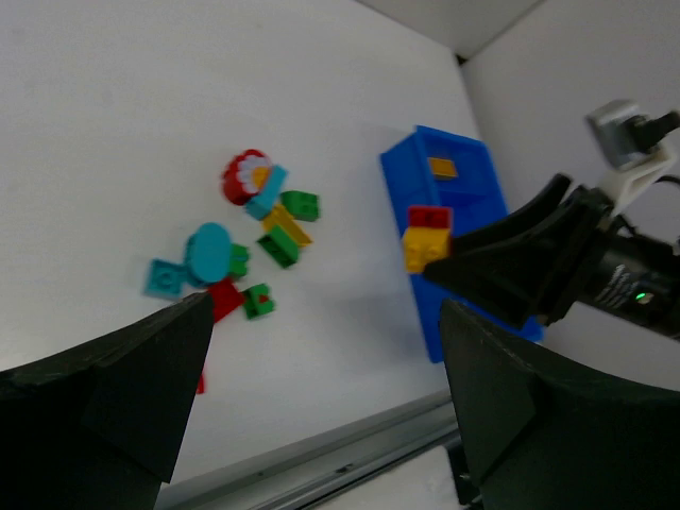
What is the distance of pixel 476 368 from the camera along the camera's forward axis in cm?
10.7

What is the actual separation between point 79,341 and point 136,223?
12.0 centimetres

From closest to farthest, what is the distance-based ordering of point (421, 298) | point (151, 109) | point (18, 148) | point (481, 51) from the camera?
point (18, 148)
point (151, 109)
point (421, 298)
point (481, 51)

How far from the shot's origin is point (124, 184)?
1.340 feet

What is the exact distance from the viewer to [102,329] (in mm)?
360

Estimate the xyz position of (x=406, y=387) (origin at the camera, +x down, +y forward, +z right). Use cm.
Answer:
(17.3, 56.2, 9.0)

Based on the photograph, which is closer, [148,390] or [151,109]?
[148,390]

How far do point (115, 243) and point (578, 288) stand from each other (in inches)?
15.25

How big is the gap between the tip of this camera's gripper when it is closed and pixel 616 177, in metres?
0.237

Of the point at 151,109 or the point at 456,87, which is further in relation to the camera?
the point at 456,87

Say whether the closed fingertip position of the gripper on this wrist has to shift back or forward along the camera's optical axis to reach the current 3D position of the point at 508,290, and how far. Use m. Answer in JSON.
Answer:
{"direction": "forward", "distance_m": 0.147}

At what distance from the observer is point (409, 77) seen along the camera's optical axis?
2.622ft

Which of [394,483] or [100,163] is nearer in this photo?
[100,163]

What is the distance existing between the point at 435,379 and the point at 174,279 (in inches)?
15.38

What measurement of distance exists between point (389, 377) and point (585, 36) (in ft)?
2.421

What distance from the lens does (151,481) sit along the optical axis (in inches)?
4.08

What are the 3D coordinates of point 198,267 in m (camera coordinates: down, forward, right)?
(0.008, 0.398, -0.136)

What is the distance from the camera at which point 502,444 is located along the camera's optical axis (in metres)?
0.090

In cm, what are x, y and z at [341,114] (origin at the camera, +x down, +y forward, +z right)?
(-22.3, 64.3, 0.2)

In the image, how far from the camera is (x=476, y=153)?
2.403 ft

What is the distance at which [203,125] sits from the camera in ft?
1.586

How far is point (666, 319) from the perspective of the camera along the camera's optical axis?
27.7cm

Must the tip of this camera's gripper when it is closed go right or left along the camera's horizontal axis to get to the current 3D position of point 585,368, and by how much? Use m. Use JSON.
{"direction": "right", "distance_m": 0.057}

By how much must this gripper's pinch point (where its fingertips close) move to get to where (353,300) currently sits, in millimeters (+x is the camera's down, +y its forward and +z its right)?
(37, 398, 23)

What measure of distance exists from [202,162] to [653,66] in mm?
756

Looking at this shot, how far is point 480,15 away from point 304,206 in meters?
0.656

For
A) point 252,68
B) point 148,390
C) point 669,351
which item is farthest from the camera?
point 669,351
